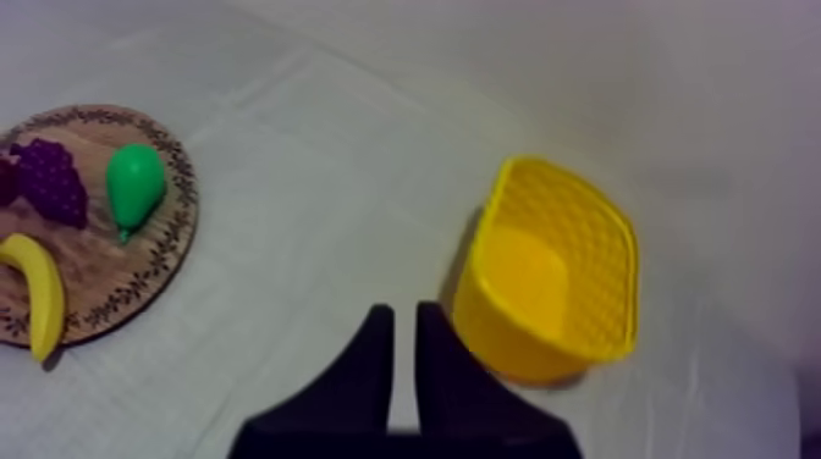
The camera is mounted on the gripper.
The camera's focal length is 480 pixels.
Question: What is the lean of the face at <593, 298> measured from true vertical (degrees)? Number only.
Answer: 20

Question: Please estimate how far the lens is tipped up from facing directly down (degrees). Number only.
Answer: 40

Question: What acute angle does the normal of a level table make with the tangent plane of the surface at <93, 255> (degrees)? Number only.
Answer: 87

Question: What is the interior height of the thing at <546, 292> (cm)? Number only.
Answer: 10.2

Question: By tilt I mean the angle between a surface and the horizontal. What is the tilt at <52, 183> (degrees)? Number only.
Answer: 22

